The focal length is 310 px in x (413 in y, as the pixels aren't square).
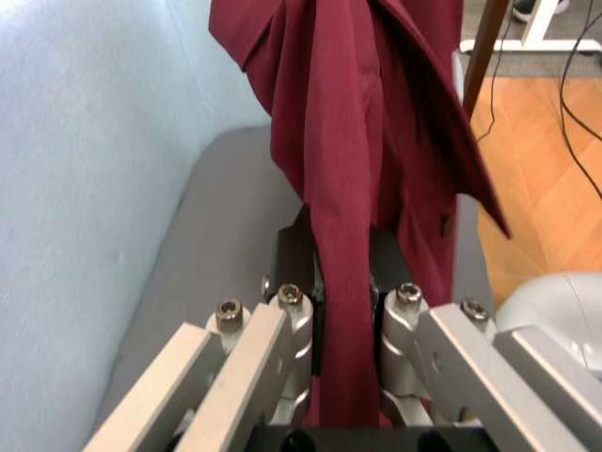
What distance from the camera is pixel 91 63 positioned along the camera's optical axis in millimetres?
459

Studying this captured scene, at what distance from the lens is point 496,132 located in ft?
3.915

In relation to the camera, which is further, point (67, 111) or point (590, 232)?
point (590, 232)

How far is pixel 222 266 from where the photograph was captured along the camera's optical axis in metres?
0.598

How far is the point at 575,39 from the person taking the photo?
1390 mm

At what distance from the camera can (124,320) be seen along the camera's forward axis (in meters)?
0.552

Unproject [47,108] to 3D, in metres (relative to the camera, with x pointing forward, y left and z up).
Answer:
(0.403, 0.334, 0.119)

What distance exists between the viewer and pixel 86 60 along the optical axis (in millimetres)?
451

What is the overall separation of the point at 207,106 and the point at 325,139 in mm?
689

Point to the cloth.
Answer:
(343, 282)

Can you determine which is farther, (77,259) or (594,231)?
(594,231)

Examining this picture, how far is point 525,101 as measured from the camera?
1257 millimetres

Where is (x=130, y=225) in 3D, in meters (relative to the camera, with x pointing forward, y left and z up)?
(0.550, 0.303, 0.003)

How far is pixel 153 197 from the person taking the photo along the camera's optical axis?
60.3 centimetres

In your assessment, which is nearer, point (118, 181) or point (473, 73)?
point (118, 181)

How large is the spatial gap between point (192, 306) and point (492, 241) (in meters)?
0.923

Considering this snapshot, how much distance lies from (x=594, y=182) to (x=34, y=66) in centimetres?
150.8

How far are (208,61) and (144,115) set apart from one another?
0.166 m
